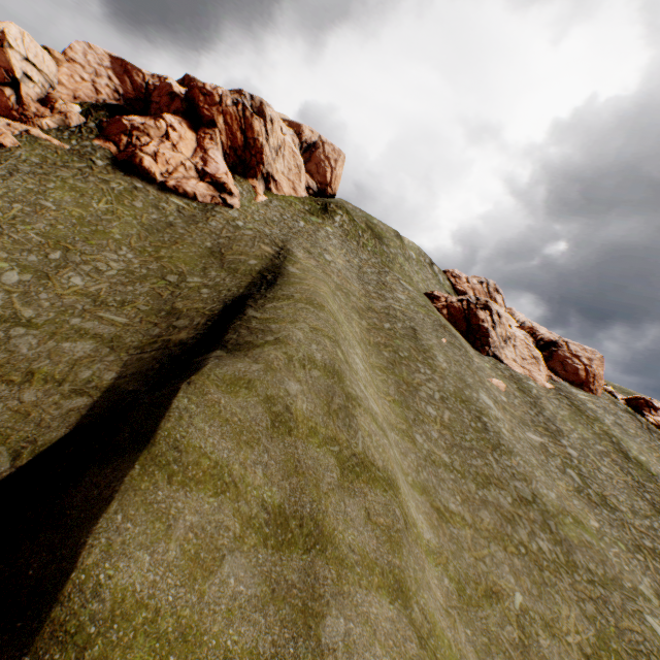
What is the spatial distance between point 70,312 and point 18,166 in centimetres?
1787

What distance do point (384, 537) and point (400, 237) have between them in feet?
175

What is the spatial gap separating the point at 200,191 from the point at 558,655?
1709 inches

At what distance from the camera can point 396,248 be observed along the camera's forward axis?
54.0 m

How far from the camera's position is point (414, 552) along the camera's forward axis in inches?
486

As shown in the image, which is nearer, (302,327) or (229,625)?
(229,625)

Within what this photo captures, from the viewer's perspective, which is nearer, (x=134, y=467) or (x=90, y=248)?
(x=134, y=467)

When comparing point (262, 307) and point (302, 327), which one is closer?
point (302, 327)

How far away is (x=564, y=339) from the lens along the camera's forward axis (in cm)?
4606

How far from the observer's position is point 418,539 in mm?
13148

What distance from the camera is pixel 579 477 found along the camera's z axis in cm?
2550

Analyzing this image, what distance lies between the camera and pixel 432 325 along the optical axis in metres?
36.8

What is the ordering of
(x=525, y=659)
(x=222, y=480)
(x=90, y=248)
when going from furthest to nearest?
(x=90, y=248) → (x=525, y=659) → (x=222, y=480)

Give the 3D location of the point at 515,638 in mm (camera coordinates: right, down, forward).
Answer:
(7389, 12328, 13172)

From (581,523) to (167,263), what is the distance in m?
33.8

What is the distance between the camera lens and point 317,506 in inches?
425

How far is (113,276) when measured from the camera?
22.6 m

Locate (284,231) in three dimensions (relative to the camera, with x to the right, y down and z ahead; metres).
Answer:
(-5.26, -11.28, 37.81)

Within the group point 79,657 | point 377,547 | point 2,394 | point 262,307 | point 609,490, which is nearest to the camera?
point 79,657

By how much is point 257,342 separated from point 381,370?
12.1 metres

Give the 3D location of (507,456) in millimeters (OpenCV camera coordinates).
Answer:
(12281, 8721, 22781)

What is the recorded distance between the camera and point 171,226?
30484 millimetres

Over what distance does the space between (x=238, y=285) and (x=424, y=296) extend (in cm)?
2840
